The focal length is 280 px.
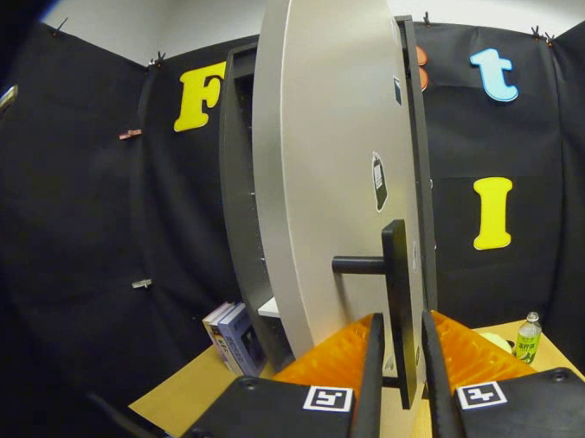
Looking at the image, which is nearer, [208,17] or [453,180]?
[453,180]

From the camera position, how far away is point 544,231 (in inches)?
26.80

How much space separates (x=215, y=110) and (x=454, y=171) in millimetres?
913

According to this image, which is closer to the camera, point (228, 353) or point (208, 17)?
point (228, 353)

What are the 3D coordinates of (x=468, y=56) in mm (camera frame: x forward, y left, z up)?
(678, -548, 651)

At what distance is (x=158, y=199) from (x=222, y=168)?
2.347ft

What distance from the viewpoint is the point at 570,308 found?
641 millimetres

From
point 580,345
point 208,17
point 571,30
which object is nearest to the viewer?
point 571,30

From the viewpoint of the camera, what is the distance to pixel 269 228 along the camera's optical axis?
0.125 meters

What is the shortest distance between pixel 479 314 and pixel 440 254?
1.075 feet

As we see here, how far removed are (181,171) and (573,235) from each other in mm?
1517

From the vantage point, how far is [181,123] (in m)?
1.060

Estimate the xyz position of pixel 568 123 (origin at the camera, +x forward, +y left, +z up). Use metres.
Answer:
(0.582, -0.933, 0.385)

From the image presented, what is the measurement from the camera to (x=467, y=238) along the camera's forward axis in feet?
2.586

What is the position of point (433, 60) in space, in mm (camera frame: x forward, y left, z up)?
(728, -429, 620)

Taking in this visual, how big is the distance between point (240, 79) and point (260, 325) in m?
0.576

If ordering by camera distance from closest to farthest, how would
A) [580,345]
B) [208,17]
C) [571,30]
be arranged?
[571,30], [580,345], [208,17]

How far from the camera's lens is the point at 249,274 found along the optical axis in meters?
0.564

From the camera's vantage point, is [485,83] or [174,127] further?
[174,127]

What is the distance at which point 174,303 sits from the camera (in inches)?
43.88

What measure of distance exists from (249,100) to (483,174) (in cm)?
73.6

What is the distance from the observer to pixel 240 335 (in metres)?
0.695

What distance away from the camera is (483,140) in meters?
0.718
